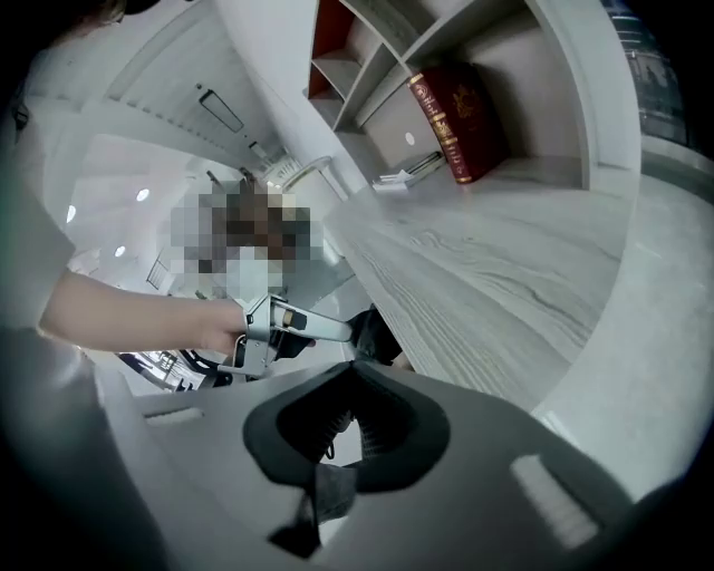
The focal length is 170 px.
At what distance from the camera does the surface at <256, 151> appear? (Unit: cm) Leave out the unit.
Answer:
289.9
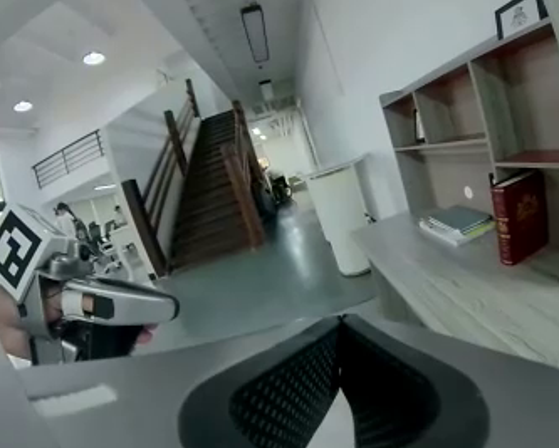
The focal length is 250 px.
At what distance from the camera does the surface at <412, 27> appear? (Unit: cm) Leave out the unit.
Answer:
74.0
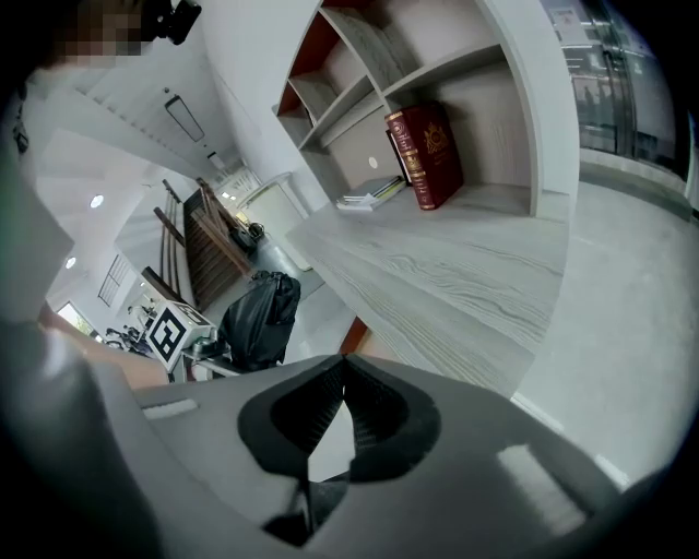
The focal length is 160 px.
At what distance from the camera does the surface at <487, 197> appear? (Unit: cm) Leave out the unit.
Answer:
27.7
